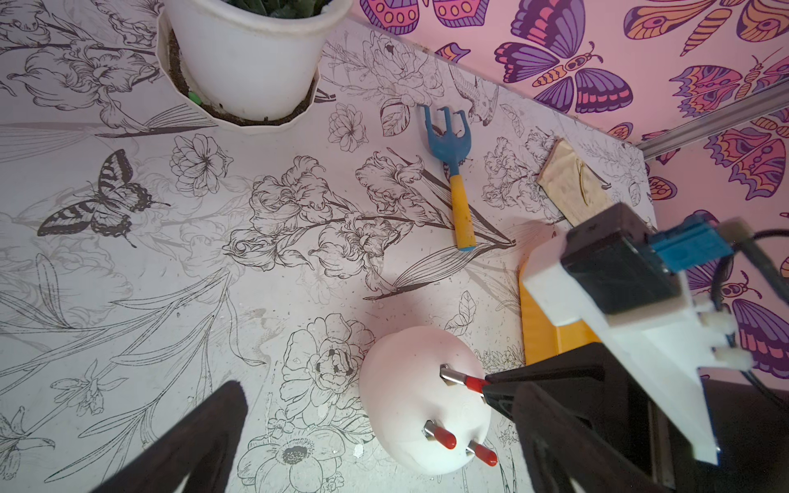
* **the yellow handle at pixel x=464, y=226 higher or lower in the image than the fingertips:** Higher
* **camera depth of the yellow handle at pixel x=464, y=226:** 38.4 centimeters
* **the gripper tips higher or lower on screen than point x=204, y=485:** Higher
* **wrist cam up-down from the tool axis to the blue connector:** Up 4.4 centimeters
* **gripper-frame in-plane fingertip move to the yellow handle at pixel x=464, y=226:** Right 11.5 centimeters, down 6.8 centimeters
